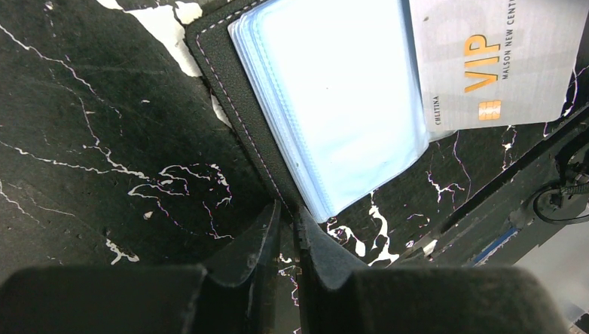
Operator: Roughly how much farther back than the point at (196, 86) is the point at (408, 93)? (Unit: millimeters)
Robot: The point at (408, 93) sits 31mm further back.
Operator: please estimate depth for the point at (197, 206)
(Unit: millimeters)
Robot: The depth is 132mm.
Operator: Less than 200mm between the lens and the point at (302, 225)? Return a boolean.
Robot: True
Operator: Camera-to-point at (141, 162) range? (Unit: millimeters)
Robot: Depth: 114mm.
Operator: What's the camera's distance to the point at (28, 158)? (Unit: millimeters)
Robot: Roughly 98mm.
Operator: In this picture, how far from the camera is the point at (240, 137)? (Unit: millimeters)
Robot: It's about 122mm away.
